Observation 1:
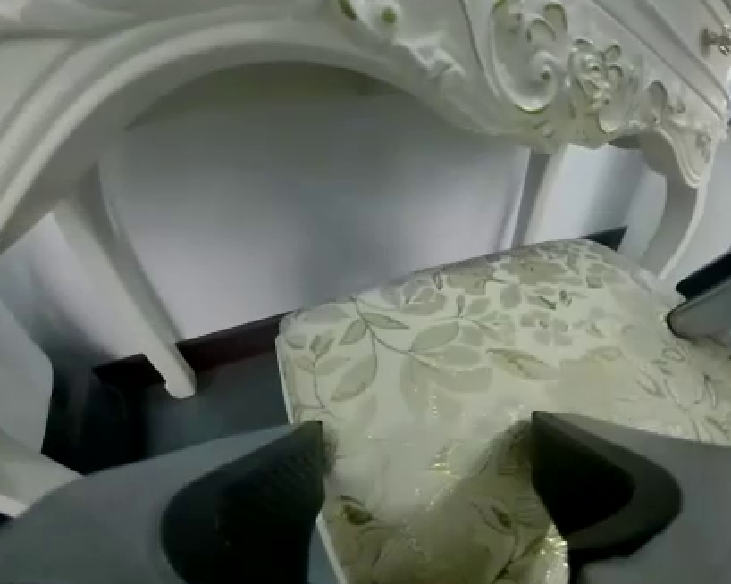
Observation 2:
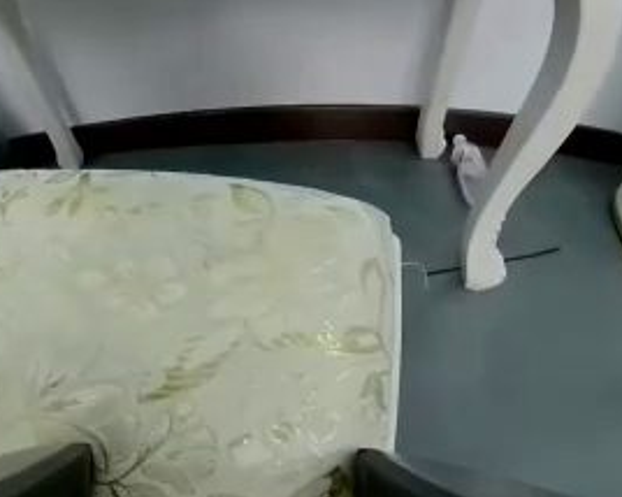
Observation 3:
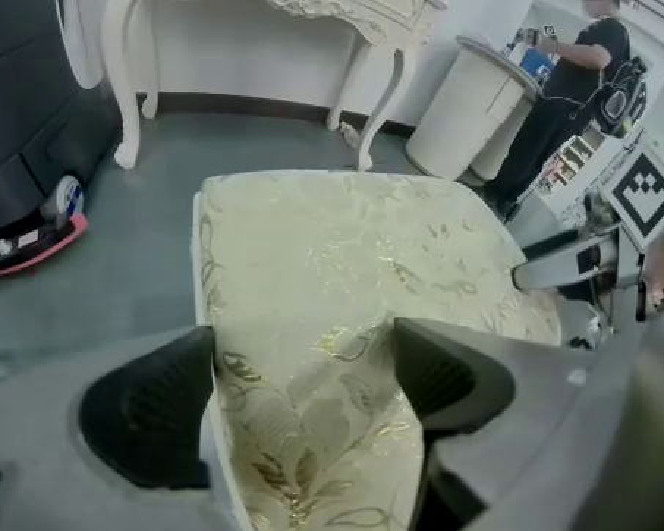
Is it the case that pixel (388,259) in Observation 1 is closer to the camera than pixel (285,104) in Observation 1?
No

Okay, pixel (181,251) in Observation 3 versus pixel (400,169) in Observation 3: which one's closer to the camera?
Pixel (181,251) in Observation 3

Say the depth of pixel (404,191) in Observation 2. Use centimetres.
Approximately 80.4 centimetres

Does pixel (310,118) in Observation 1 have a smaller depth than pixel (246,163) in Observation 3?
Yes

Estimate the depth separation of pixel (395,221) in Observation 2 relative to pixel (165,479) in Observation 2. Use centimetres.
Approximately 67.2 centimetres

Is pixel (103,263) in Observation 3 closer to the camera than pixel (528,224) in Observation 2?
Yes

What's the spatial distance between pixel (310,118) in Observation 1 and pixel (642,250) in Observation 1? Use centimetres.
Approximately 121.0 centimetres

